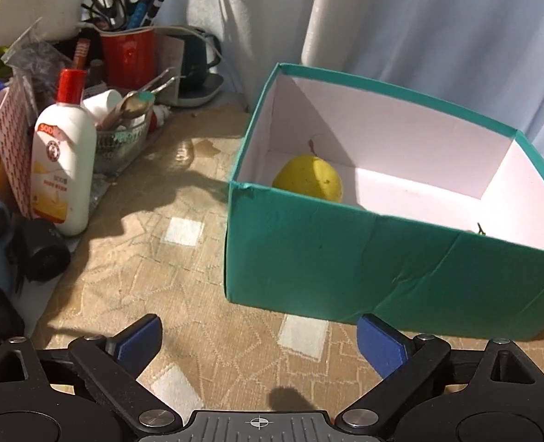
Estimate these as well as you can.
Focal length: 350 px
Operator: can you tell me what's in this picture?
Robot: a gripper with blue-tipped fingers faces a green open box holding a round yellow fruit-like object, on a brown patterned surface with a white bottle and assorted household items to the left.
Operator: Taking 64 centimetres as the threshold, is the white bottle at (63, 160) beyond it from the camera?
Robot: no
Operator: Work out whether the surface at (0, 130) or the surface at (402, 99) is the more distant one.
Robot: the surface at (402, 99)
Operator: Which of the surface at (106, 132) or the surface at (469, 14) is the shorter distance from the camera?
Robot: the surface at (106, 132)
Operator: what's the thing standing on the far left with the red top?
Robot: a white bottle
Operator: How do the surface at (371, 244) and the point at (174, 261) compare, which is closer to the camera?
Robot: the surface at (371, 244)
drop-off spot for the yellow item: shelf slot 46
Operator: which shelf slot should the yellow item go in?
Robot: slot 46
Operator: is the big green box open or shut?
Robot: open at the top
